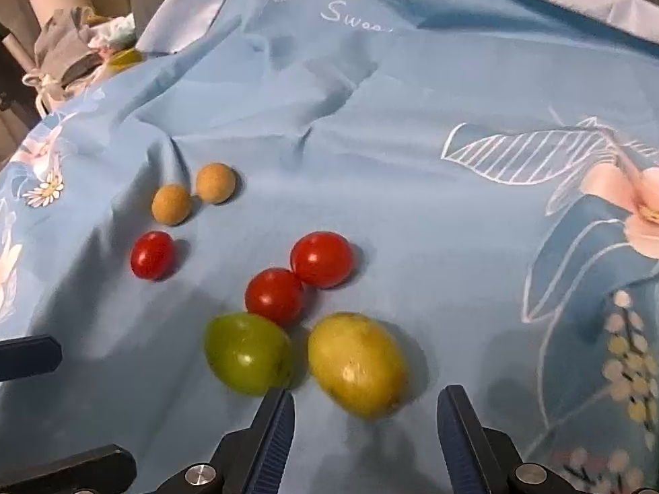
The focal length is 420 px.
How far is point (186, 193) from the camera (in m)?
0.241
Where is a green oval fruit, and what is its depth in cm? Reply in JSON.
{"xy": [248, 353], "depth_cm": 15.5}
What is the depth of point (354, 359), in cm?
14.7
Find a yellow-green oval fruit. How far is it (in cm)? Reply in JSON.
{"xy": [359, 363], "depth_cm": 14.6}
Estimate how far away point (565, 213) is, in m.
0.188
